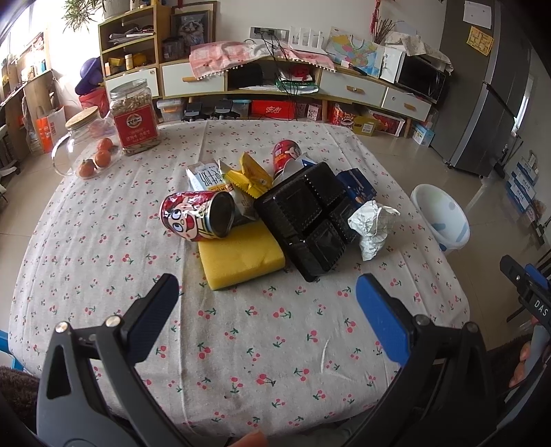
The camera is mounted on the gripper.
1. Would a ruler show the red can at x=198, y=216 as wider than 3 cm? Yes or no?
yes
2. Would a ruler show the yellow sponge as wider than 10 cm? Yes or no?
no
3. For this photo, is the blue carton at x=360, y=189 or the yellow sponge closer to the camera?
the yellow sponge
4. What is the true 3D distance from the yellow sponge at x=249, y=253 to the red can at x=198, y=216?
6.7 cm
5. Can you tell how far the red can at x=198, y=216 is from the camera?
20.7 cm
